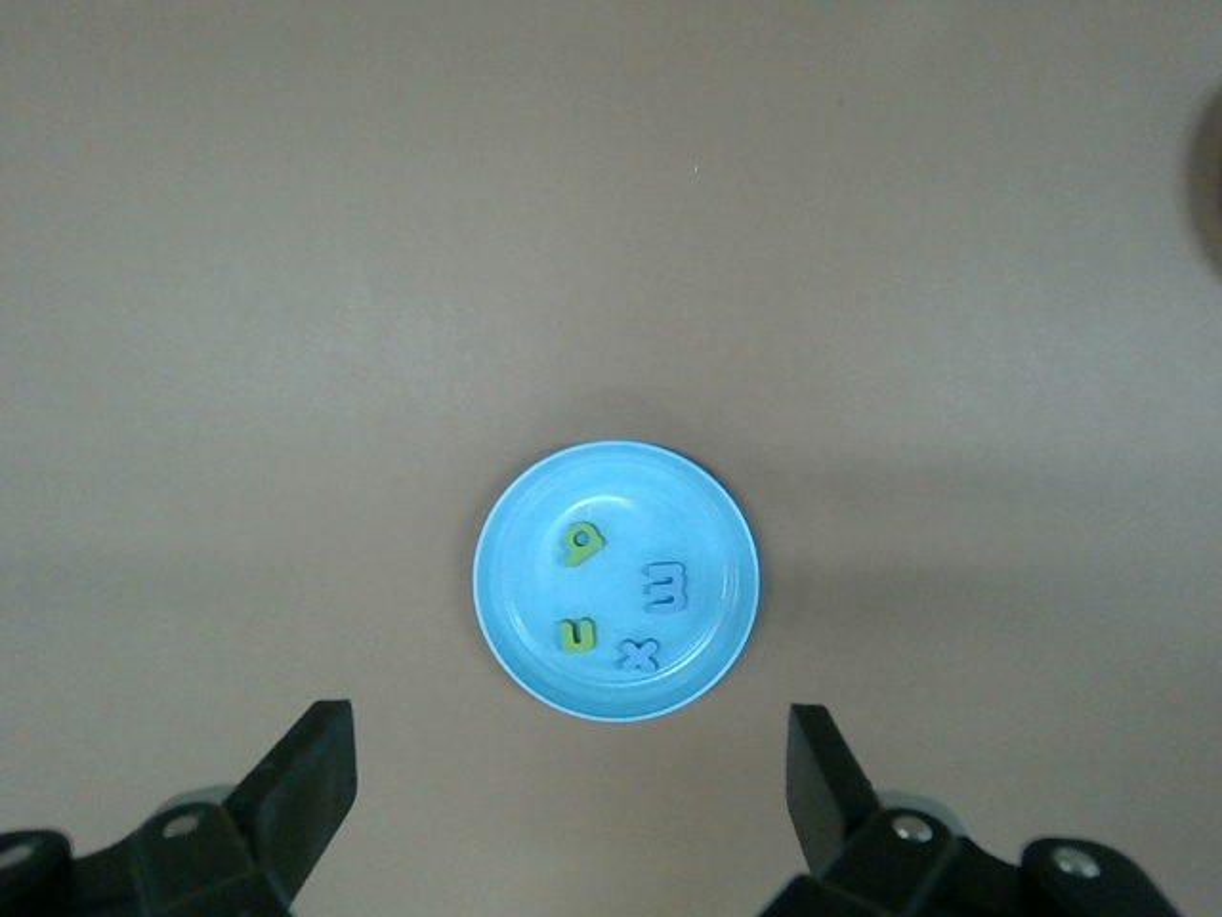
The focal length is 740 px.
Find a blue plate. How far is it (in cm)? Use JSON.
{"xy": [617, 564], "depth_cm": 53.7}
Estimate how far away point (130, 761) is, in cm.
56.0
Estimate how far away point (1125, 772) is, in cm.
54.7
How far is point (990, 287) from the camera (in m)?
0.523
